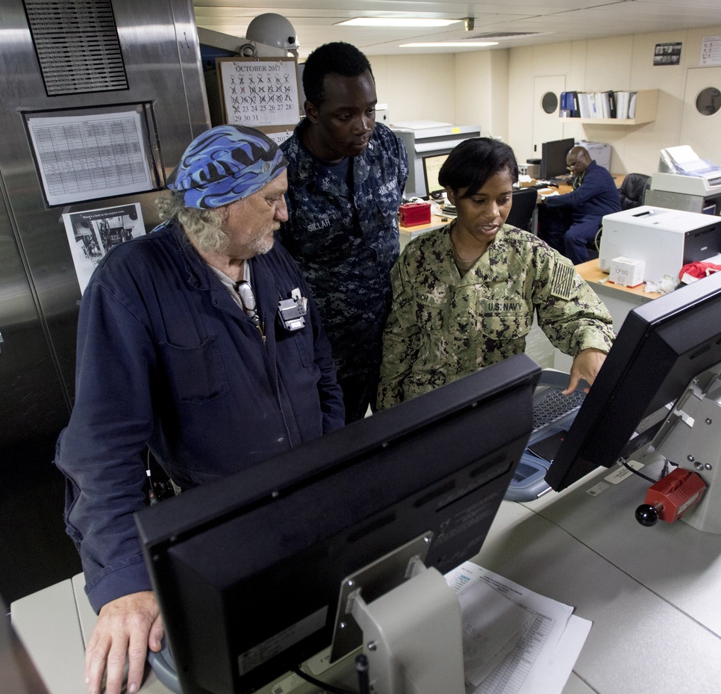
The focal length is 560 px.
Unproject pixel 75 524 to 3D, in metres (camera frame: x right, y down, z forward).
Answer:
(-0.52, 0.32, 1.02)

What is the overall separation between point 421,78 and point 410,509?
7.55m

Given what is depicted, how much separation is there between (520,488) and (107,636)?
2.76ft

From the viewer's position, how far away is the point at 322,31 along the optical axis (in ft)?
13.3

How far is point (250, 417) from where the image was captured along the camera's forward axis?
1239 mm

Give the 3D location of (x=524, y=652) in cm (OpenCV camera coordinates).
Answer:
(26, 48, 89)

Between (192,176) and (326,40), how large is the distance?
13.5 feet

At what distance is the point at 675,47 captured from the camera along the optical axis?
5380 millimetres

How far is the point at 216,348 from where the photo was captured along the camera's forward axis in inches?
46.4

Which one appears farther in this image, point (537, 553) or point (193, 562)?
point (537, 553)

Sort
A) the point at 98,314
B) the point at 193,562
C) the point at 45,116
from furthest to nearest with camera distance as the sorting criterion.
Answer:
1. the point at 45,116
2. the point at 98,314
3. the point at 193,562

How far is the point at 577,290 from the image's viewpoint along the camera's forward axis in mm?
1473

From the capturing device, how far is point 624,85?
5929mm

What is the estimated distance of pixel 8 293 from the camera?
1701mm

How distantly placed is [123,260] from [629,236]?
2.56 metres

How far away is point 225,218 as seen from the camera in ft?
3.88

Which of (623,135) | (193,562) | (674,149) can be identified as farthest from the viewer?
(623,135)

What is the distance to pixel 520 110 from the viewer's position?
23.7 feet

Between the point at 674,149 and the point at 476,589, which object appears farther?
the point at 674,149

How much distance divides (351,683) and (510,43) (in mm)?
6973

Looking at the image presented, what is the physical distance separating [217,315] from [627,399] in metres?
0.80

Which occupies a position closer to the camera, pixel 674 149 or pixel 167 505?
pixel 167 505

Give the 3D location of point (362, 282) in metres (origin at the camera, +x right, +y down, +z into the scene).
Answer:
(0.01, -0.22, 1.92)
